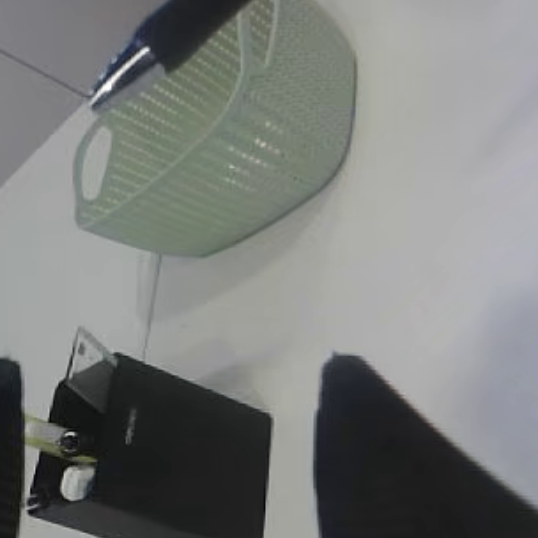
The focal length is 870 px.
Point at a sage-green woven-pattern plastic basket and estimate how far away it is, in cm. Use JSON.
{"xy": [239, 135], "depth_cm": 48.7}
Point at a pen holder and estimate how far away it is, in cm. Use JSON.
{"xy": [179, 485], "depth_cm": 43.2}
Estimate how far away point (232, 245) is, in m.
0.603
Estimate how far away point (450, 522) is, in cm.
7.9
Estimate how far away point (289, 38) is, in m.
0.509
